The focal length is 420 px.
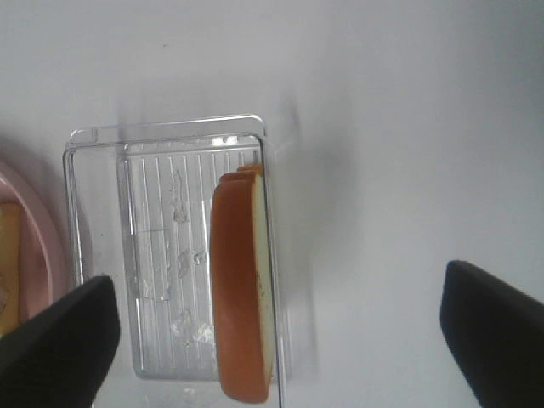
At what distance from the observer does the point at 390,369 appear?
0.950 feet

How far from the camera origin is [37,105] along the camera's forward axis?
32.8 centimetres

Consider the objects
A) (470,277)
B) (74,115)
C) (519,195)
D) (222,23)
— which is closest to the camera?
(470,277)

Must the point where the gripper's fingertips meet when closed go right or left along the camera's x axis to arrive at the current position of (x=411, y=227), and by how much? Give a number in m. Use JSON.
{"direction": "right", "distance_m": 0.092}

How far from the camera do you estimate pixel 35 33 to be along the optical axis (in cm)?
32.5

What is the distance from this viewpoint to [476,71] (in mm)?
269

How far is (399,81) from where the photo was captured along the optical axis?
0.278m

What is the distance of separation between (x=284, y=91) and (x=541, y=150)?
6.54 inches

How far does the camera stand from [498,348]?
96 mm

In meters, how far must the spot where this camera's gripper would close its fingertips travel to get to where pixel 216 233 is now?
0.059

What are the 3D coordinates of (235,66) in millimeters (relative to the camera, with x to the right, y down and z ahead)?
(-25, -86, 299)

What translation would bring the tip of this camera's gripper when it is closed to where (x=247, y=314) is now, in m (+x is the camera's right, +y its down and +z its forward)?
(-0.010, 0.018, 0.049)

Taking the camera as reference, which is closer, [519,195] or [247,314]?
[247,314]

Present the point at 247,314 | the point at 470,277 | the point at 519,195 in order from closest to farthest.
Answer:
the point at 470,277 → the point at 247,314 → the point at 519,195

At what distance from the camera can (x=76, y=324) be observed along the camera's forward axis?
9.6 centimetres

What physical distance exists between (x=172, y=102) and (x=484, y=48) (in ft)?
0.688

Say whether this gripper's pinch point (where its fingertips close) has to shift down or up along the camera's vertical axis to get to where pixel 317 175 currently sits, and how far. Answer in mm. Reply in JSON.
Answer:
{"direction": "up", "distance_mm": 41}

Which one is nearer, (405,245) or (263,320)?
(263,320)

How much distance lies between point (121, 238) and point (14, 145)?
11.2 centimetres

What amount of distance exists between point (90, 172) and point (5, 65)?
107 millimetres

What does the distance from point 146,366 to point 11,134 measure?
0.207m

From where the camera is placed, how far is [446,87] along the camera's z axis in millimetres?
273

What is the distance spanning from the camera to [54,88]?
324 millimetres

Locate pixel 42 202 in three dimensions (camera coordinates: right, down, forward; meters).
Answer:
(-0.172, 0.010, 0.320)

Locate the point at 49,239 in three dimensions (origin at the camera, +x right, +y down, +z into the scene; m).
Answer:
(-0.159, 0.036, 0.307)

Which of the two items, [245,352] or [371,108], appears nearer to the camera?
[245,352]
